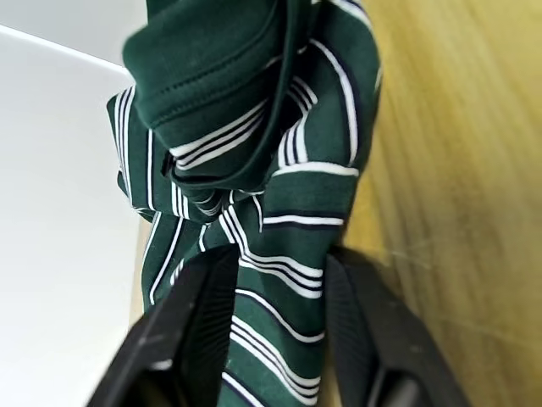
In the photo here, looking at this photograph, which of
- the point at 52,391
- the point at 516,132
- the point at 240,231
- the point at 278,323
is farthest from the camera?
the point at 52,391

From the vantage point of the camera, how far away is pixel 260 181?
108mm

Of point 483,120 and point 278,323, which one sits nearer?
point 483,120

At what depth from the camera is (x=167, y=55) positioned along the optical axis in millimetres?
75

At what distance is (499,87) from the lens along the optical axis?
0.230 feet

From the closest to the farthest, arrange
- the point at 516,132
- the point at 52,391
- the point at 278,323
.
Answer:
1. the point at 516,132
2. the point at 278,323
3. the point at 52,391

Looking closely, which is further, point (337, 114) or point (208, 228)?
point (208, 228)

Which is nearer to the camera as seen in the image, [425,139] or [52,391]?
[425,139]

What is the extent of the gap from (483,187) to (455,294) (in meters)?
0.031

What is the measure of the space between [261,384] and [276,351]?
19 mm

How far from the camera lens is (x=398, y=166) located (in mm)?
88

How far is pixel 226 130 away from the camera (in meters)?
0.090

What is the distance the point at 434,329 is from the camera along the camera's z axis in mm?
77

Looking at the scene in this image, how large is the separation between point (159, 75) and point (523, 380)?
0.425 ft

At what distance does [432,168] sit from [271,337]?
86 mm

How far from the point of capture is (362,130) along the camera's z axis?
81 millimetres

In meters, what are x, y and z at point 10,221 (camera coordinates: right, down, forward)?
(-0.587, 0.001, 0.561)

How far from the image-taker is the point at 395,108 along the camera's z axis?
8.8cm

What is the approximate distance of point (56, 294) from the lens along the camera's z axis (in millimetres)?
566

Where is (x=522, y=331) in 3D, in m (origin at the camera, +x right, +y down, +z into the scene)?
(0.062, 0.028, 0.064)

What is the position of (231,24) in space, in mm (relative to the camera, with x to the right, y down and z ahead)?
(-12, -56, 73)

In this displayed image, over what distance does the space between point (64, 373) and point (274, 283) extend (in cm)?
67.5

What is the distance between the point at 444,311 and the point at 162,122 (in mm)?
104
